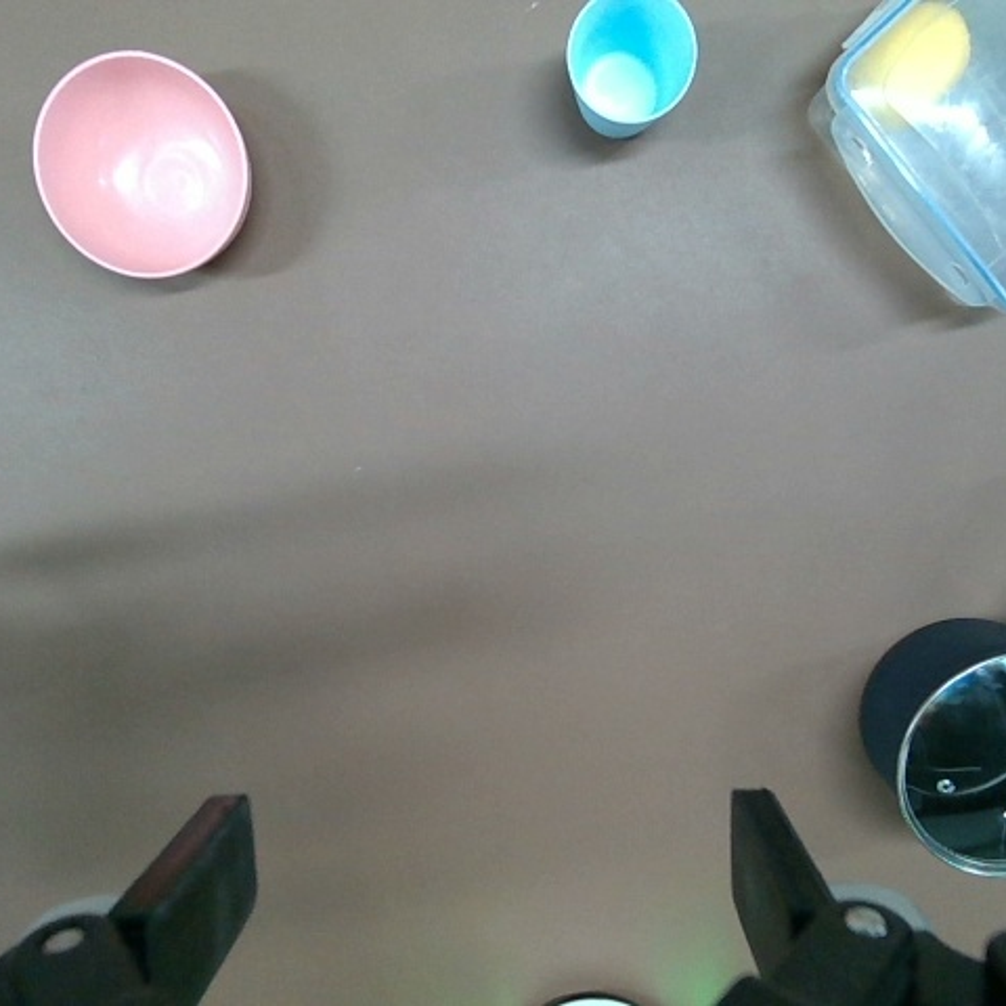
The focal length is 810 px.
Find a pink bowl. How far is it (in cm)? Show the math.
Position in the image: (141, 172)
Opposite edges: (47, 211), (231, 119)
Size in the image = √((231 − 47)² + (211 − 119)²) = 206 px
Real size ≈ 13.1 cm
Distance = focal length × real size ÷ size in the image = 810 × 13.1 ÷ 206 = 51.5 cm
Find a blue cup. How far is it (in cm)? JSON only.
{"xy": [631, 47], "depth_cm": 54.0}
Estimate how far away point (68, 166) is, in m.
0.519
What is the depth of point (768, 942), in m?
0.122
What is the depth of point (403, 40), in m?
0.543
